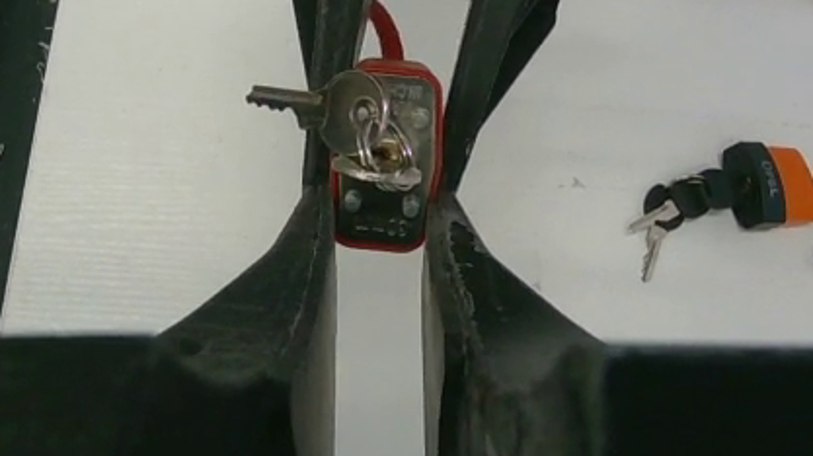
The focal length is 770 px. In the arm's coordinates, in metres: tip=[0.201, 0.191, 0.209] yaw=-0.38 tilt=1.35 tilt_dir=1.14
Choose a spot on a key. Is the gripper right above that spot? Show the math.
Key: at (351, 98)
Going straight down, the gripper lands at: (383, 211)
Gap right in the image: about -0.011 m
Gap up in the image: about 0.012 m
Image right, in the arm's axes = (cos(yaw), sin(yaw)) = (cos(-0.38), sin(-0.38)) = (0.929, -0.371)
Image up, in the arm's axes = (-sin(yaw), cos(yaw)) = (0.371, 0.929)
Move = gap right * image right + gap up * image up = -0.011 * (0.929, -0.371) + 0.012 * (0.371, 0.929) = (-0.006, 0.015) m
Goal = tip + move = (0.201, 0.191) + (-0.006, 0.015) = (0.195, 0.206) m
Length of the move = sqrt((-0.006)^2 + 0.015^2) = 0.016 m
Lined up (within 0.02 m)? 0.016 < 0.02, so yes
